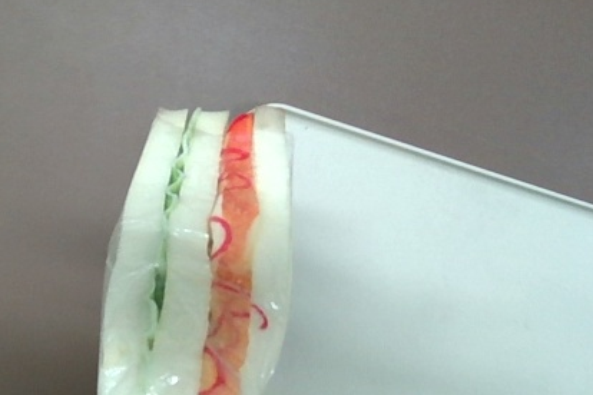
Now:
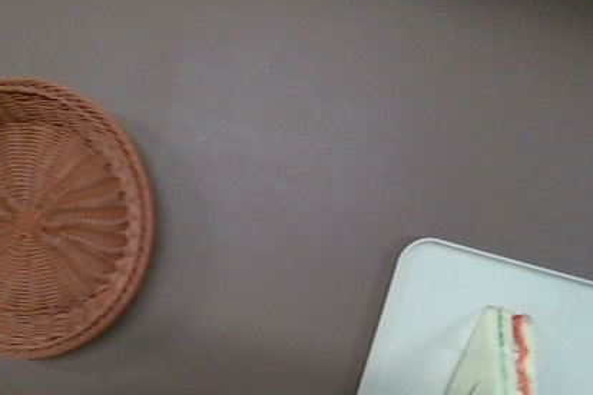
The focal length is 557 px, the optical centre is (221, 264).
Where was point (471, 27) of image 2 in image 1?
out of view
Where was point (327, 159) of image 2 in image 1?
out of view
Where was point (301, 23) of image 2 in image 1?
out of view
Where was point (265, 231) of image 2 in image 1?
[33, 92]
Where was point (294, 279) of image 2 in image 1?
[79, 168]
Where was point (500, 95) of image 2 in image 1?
out of view
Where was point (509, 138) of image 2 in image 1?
out of view
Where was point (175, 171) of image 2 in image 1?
out of view
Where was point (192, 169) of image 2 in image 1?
out of view
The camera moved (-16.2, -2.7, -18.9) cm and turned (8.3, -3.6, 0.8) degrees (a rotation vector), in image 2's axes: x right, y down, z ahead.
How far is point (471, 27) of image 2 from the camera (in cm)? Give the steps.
In image 1: out of view, so can't triangulate
Depth by eye: about 58.6 cm
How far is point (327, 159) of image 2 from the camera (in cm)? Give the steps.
In image 1: out of view, so can't triangulate
Depth by eye: about 60.7 cm
